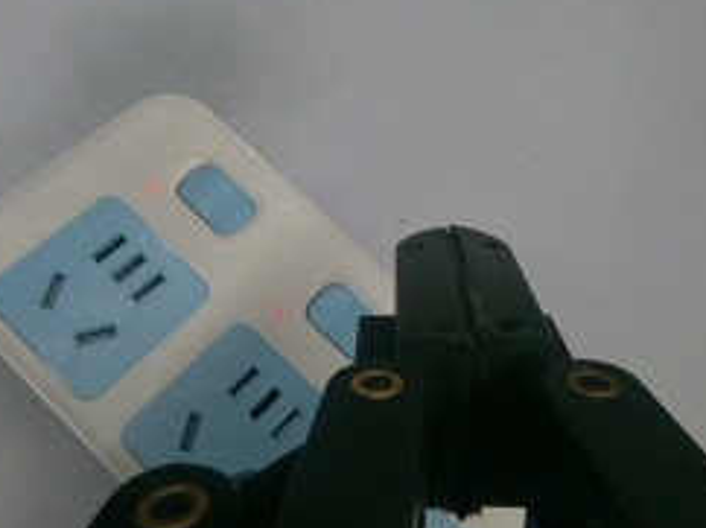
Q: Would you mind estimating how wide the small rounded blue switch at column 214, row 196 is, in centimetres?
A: 1.1 cm
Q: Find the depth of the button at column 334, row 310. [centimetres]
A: 14.3 cm
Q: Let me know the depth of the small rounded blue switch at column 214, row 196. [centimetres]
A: 14.9 cm
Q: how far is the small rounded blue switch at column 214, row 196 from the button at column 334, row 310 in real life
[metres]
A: 0.039 m
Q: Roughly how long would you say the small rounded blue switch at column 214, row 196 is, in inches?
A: 0.7 in
